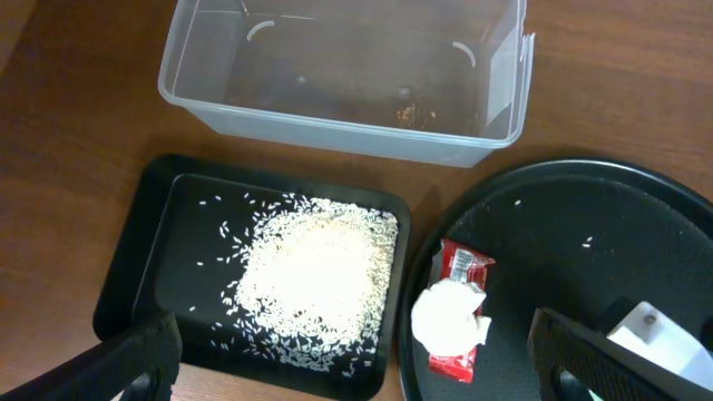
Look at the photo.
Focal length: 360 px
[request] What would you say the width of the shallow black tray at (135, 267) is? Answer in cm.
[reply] Roughly 27.1 centimetres.
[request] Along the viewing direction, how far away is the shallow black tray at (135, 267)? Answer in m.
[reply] It's about 0.362 metres away.
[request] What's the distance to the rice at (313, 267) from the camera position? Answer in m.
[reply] The rice at (313, 267) sits about 0.369 metres away.
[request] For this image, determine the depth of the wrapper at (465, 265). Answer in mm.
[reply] Close to 328 millimetres.
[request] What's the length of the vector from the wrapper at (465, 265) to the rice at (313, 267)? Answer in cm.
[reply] approx 14.8 centimetres
